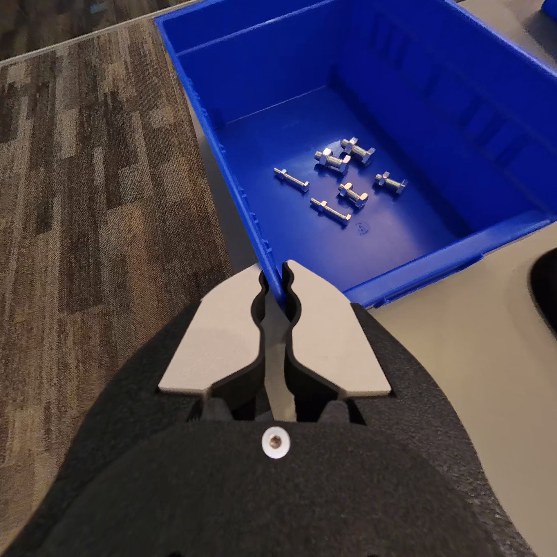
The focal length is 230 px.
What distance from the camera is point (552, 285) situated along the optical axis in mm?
187

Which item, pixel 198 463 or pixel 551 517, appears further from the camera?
pixel 551 517

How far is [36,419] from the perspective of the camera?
88.4 cm

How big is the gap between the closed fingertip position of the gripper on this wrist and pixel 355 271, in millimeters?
103

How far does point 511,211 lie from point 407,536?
24.0 cm

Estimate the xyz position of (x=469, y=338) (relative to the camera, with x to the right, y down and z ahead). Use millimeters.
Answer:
(156, 49, 191)

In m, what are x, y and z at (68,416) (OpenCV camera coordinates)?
(-0.787, 0.519, 0.877)

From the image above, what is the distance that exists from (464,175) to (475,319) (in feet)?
0.420

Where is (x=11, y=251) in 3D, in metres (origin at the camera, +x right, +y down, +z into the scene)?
(-1.340, -0.135, 1.172)

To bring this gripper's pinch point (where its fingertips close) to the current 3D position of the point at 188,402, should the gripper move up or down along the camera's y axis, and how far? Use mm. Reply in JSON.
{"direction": "down", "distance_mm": 40}

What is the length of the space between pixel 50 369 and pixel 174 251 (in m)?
0.676

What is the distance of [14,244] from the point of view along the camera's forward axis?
118.8cm

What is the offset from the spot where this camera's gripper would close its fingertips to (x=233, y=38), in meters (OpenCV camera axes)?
(-0.042, -0.224, 0.082)

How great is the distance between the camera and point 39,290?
1.077m

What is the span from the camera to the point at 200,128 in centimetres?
29.7

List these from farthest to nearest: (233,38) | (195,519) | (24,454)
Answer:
(24,454), (233,38), (195,519)

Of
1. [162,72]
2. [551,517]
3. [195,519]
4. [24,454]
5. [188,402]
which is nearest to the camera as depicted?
[195,519]

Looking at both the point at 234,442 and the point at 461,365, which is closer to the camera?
the point at 234,442

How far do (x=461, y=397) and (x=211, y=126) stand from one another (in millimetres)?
286

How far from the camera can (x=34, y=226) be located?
1.216m

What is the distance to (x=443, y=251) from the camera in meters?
0.154

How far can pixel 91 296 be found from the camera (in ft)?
3.413

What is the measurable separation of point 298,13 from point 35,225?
63.82 inches

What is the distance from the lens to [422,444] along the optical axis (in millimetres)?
53

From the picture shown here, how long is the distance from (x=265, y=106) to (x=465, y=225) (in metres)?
0.265

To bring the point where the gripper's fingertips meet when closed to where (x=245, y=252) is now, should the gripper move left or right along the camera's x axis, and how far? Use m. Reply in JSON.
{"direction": "left", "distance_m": 0.032}

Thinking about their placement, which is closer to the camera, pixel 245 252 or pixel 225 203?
pixel 245 252
